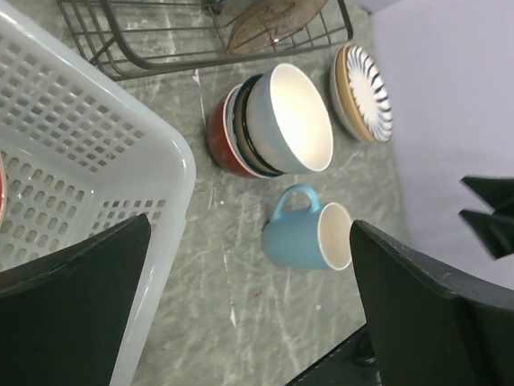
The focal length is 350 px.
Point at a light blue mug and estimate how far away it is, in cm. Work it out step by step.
Position in the image: (308, 237)
Endpoints: (305, 267), (310, 187)
Size in the image = sqrt((310 - 305)^2 + (267 - 187)^2) = 80 px
Physical size ≈ 10.1 cm
Depth = focal length * physical size / size in the image = 350 * 10.1 / 80 = 44.2 cm
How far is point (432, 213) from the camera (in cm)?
87.8
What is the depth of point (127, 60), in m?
0.353
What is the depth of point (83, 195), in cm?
32.0
